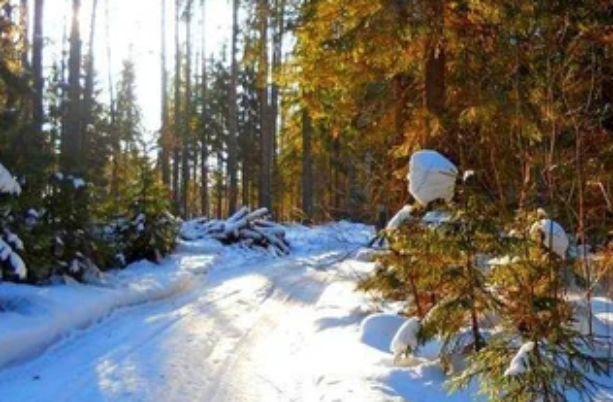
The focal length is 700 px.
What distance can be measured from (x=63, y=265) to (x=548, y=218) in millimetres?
9131

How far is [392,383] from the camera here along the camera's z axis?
6.01m

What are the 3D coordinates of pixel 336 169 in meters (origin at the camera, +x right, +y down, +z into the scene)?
(1.17, -1.19, 26.77)

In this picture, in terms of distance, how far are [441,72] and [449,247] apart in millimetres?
6045

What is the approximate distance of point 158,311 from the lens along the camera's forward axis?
1080 cm

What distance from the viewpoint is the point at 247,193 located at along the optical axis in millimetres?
48522

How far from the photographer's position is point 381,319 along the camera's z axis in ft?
26.0

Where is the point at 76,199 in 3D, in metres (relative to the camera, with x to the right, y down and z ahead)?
(-3.76, -0.06, 12.35)

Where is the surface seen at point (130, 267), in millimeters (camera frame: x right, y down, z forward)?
(-3624, 1356, 15611)

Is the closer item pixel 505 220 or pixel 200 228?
pixel 505 220

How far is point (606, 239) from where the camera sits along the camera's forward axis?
9.77 meters

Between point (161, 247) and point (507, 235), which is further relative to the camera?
point (161, 247)

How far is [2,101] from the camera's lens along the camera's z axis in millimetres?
12217

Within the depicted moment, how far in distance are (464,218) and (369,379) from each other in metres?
1.84

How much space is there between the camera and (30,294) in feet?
31.3

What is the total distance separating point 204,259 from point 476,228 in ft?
45.6

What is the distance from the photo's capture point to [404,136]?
1094 centimetres

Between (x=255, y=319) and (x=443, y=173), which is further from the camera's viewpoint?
(x=255, y=319)

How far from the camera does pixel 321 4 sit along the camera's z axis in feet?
36.0

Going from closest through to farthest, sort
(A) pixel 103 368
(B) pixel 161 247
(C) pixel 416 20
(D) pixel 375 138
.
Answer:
(A) pixel 103 368 → (C) pixel 416 20 → (D) pixel 375 138 → (B) pixel 161 247

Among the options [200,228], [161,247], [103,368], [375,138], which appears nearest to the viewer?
[103,368]

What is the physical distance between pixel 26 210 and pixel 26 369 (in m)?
3.95

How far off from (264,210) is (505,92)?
15.9m
